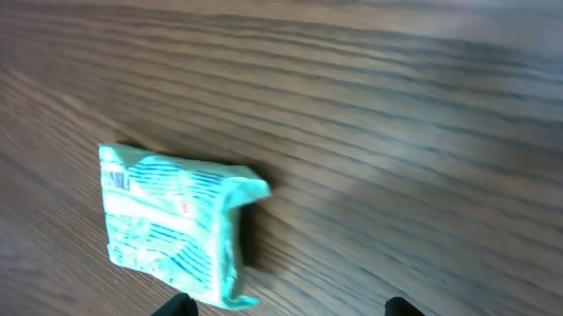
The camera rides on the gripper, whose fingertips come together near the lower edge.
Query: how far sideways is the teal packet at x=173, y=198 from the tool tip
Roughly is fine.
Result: left by 6 cm
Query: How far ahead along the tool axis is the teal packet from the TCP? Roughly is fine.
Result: 8 cm
